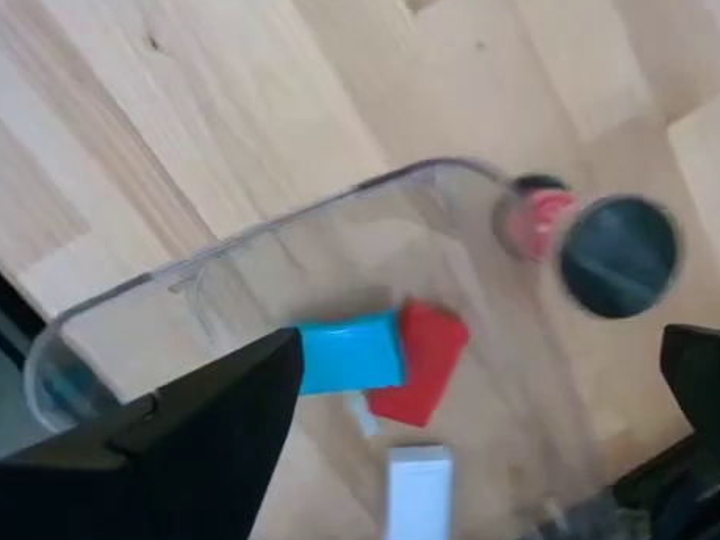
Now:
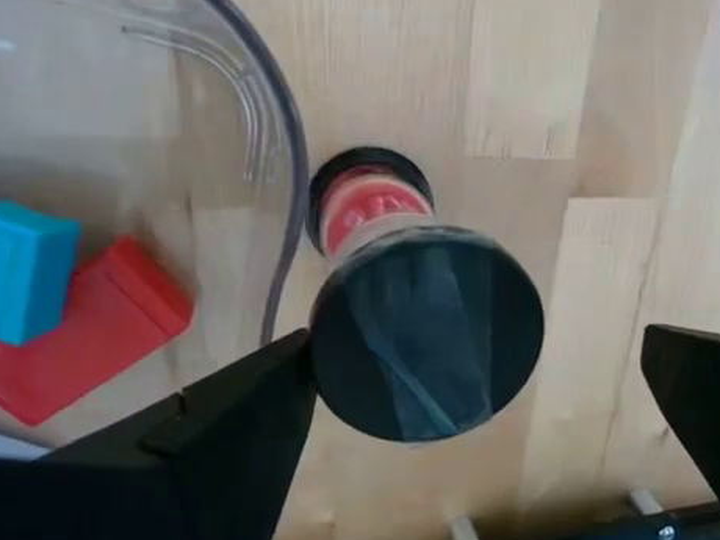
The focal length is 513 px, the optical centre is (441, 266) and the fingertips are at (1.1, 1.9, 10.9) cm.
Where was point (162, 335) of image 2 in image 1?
[465, 341]
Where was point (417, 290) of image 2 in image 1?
[599, 236]
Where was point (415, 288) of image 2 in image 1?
[598, 236]
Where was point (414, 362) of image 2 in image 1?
[620, 269]
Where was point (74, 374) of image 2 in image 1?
[432, 386]
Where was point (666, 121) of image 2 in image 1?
[704, 39]
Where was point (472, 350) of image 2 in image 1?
[645, 252]
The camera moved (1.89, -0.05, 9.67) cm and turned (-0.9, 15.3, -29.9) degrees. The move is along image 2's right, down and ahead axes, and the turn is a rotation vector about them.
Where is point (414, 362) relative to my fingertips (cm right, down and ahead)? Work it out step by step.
Same point in image 1: (620, 269)
Lens distortion: small
With the camera's turn undone = (620, 269) rotated by (0.9, -15.3, 29.9) degrees = (460, 312)
Shift in y = 312 - 362 = -50 px
Pixels from centre = 312 - 266 = 46 px
Depth = (focal length × move down - pixels from centre × move ahead) / shift = (513 × (-0.05) - 46 × 9.67) / (-50) = (-25.65 - 444.82) / (-50) = -470.47 / (-50) = 9.4 cm
Right of the camera = (x - centre x) × depth / focal length = (414 - 441) × 9.4 / 513 = -0.5 cm
Down from the camera = (y - centre y) × depth / focal length = (362 - 266) × 9.4 / 513 = 1.8 cm
From the fingertips = (right, down, depth) - fingertips = (-0.5, 1.8, 9.4) - (1.1, 1.9, 10.9) = (-1.6, -0.1, -1.5) cm
Would the fingertips close on that exact spot? yes
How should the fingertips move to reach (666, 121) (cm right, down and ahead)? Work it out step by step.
Same point in image 1: (704, 39)
Lens distortion: small
With the camera's turn undone = (704, 39) rotated by (0.9, -15.3, 29.9) degrees = (623, 168)
Shift in y = 168 - 121 = 47 px
Pixels from centre = 168 - 266 = -98 px
Depth = (focal length × move down - pixels from centre × move ahead) / shift = (513 × (-0.05) - (-98) × 9.67) / 47 = (-25.65 - (-947.66)) / 47 = 922.01 / 47 = 19.6 cm
Right of the camera = (x - centre x) × depth / focal length = (666 - 441) × 19.6 / 513 = 8.6 cm
Down from the camera = (y - centre y) × depth / focal length = (121 - 266) × 19.6 / 513 = -5.5 cm
From the fingertips = (right, down, depth) - fingertips = (8.6, -5.5, 19.6) - (1.1, 1.9, 10.9) = (7.5, -7.4, 8.7) cm
Would the fingertips close on that exact spot? no
